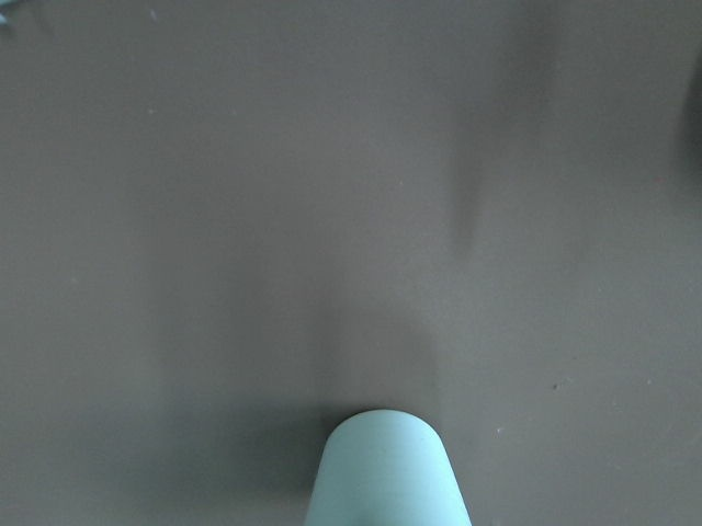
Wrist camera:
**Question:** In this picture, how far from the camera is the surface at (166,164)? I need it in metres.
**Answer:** About 0.192 metres.

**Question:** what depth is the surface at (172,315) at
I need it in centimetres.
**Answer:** Roughly 21.9 centimetres from the viewpoint.

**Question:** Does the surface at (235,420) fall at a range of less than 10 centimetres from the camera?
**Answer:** no

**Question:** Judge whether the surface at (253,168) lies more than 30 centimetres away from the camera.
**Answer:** no

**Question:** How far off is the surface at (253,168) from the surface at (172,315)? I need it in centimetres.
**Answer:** It's about 7.7 centimetres.

